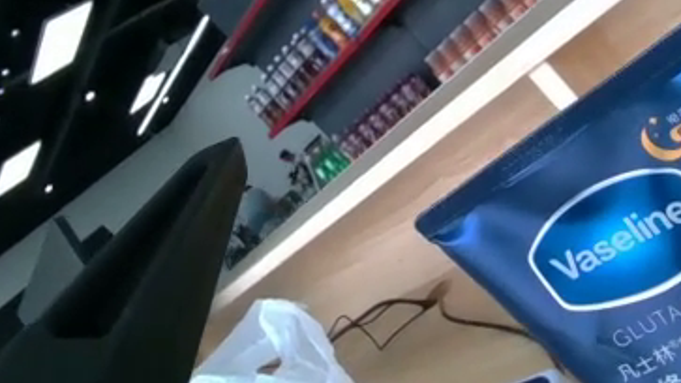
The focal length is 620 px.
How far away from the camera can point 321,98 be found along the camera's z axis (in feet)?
9.40

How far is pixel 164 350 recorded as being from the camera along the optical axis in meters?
0.09

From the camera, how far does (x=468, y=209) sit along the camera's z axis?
156 mm

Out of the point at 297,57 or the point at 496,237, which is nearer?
the point at 496,237

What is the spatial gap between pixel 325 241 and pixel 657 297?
68.0 cm

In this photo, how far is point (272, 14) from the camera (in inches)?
107.42

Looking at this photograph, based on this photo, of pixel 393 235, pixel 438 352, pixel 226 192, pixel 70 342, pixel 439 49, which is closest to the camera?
pixel 70 342

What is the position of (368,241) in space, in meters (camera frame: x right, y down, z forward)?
(0.038, 0.063, 0.772)

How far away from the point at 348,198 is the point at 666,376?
0.51 meters

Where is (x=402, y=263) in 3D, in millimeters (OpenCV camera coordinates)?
(79, 91, 769)

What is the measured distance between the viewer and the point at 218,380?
50.0 cm

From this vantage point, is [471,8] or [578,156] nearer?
[578,156]

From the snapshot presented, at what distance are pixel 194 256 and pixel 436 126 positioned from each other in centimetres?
44.2

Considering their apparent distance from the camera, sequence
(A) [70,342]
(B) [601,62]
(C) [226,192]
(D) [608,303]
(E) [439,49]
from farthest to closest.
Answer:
1. (E) [439,49]
2. (B) [601,62]
3. (D) [608,303]
4. (C) [226,192]
5. (A) [70,342]

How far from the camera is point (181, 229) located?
0.325 ft

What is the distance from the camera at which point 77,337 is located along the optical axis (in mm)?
84

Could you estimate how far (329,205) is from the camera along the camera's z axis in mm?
674

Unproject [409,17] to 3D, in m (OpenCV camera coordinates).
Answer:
(0.284, -0.698, 2.459)

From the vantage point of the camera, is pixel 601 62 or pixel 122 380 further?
pixel 601 62

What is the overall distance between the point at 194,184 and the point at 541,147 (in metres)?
0.08

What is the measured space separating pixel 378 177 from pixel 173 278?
1.667 ft

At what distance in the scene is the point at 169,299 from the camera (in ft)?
0.31

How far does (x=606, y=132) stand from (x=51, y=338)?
4.31 inches
